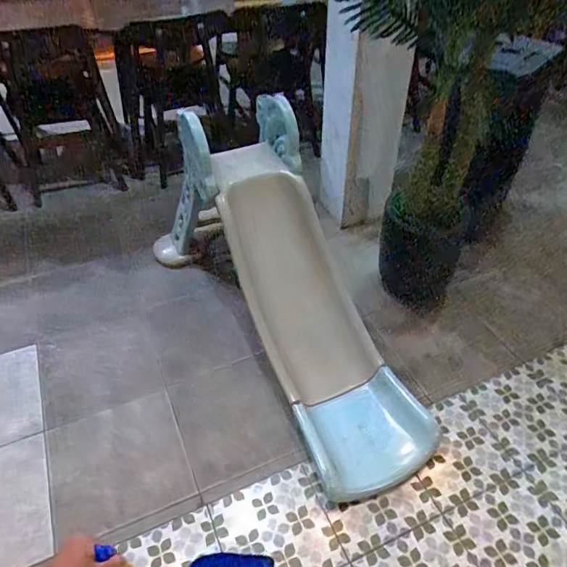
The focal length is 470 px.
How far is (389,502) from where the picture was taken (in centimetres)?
134.0

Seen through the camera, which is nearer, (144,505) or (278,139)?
(144,505)

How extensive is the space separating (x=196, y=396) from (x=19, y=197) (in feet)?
4.270

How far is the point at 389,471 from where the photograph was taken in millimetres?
1404

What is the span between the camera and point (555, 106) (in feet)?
7.096

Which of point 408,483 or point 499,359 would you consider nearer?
point 408,483

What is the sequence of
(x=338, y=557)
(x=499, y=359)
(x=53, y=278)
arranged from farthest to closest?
(x=53, y=278), (x=499, y=359), (x=338, y=557)

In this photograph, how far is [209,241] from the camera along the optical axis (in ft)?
6.863

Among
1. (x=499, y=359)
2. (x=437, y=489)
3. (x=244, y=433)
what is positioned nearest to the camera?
(x=437, y=489)

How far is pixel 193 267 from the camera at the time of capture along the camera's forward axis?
2.058 meters

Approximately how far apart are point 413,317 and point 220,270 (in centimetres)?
83.7

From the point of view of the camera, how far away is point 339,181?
2.235 meters

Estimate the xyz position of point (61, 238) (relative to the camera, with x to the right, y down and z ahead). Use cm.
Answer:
(-112.6, -23.0, 238.7)

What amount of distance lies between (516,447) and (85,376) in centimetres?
148.5

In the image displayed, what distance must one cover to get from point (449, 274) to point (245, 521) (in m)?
1.235

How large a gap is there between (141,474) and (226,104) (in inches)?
68.55

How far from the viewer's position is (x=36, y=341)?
1.852m

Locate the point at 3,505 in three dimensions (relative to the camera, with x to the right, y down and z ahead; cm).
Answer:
(-80.7, 64.0, 135.2)

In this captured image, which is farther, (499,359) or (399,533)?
(499,359)

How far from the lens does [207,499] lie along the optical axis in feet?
4.464

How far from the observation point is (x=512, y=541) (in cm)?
127.1

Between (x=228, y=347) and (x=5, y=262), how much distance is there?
51.41 inches

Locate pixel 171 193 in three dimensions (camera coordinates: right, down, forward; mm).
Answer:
(-517, -416, 2165)
